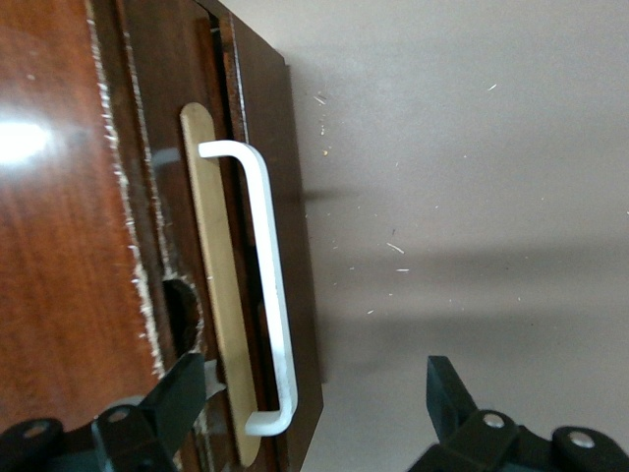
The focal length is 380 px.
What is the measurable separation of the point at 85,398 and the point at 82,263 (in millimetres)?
66

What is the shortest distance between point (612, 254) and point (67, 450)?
1.191ft

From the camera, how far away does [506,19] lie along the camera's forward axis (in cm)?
28.5

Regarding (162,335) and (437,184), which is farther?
(437,184)

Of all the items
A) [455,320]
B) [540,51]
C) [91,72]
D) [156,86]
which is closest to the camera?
[91,72]

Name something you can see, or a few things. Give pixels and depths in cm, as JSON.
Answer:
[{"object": "white loop handle", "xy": [268, 284], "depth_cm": 20.0}]

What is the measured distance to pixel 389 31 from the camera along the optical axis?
0.305 meters

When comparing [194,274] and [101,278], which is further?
[194,274]

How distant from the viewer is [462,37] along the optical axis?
0.294 meters

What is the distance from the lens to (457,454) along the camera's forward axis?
8.5cm

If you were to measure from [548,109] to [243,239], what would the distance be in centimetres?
25.2

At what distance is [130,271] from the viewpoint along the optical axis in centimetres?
15.5

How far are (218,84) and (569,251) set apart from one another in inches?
11.50

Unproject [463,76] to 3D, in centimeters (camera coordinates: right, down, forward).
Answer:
(11.5, -13.0, 29.9)

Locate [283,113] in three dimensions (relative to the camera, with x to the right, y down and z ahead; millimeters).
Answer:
(-27, -102, 306)

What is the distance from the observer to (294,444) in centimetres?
27.9

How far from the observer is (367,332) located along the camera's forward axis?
359 millimetres

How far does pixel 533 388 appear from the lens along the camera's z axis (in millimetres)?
334
